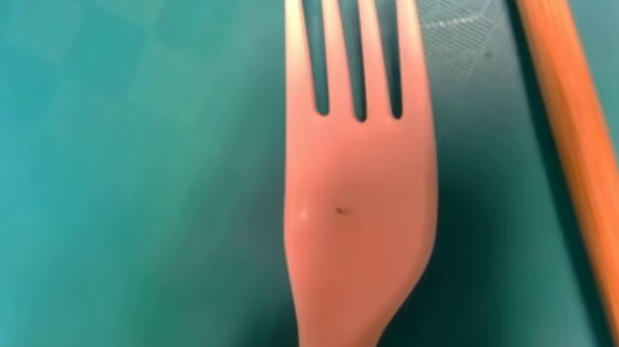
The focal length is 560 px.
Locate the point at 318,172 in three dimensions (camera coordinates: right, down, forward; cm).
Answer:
(0.2, 0.0, 9.0)

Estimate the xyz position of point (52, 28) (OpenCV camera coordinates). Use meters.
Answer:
(-0.046, -0.026, 0.105)

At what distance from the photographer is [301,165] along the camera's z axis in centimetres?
9.1

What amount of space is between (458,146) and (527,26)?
2.1 centimetres

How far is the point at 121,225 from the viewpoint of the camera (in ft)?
0.340

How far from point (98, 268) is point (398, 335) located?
2.24 inches

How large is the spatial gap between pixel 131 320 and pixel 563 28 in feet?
0.292

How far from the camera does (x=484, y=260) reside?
0.297ft

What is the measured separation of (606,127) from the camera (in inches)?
3.32

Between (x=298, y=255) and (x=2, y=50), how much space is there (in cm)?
6.7

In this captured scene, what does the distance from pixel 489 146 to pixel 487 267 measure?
0.020 m

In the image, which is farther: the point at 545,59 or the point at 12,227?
the point at 12,227

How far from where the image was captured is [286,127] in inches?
3.65

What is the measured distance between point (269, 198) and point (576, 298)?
0.179ft

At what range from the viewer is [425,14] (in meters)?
0.090

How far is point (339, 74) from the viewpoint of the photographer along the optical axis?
3.56 inches

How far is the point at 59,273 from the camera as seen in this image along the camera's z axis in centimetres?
10.6

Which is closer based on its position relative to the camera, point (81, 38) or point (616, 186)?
point (616, 186)

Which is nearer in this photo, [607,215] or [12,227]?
[607,215]

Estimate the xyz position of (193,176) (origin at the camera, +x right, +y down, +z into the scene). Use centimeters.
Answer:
(-2.1, 0.1, 10.1)

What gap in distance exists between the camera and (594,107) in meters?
0.084
